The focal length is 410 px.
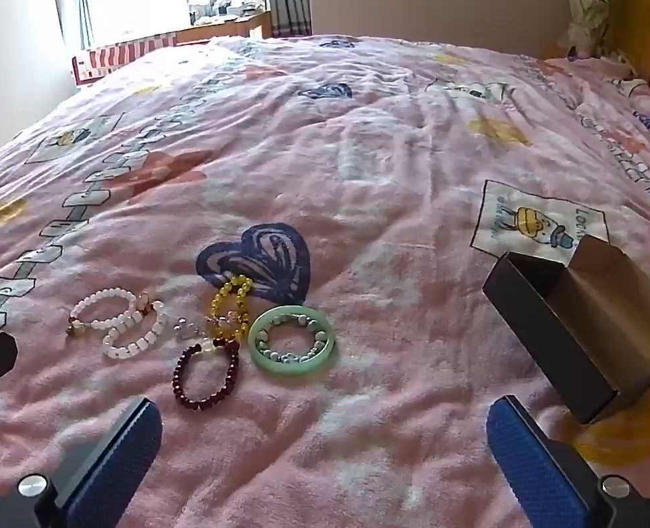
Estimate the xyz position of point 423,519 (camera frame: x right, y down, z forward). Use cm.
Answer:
(6.4, 16.2, 21.9)

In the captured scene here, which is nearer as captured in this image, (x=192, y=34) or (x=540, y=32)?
(x=540, y=32)

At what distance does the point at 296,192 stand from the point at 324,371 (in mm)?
252

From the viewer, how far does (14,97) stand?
138.9cm

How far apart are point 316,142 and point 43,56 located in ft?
6.194

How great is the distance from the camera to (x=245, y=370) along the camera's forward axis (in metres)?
0.319

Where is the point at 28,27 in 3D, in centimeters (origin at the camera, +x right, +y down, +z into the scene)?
(-143.8, -118.9, 135.3)

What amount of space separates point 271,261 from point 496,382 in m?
0.244

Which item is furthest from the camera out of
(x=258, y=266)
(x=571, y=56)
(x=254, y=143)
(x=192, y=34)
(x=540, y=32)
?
(x=192, y=34)

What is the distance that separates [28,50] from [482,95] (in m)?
2.001

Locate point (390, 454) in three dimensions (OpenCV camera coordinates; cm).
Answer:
(4.6, 13.1, 25.8)

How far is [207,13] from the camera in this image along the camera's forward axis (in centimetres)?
198.6

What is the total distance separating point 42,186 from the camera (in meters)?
0.551

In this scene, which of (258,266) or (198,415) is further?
(258,266)

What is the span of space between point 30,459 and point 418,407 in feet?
1.035

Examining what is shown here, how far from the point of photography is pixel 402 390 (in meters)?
0.303

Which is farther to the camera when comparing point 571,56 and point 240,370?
point 571,56

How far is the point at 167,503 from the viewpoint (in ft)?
0.747

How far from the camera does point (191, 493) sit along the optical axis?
9.26 inches

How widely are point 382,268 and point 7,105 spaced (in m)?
1.943

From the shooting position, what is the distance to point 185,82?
0.928 m

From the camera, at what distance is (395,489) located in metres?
0.237

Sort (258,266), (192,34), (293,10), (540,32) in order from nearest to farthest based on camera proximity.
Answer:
(258,266) → (540,32) → (192,34) → (293,10)
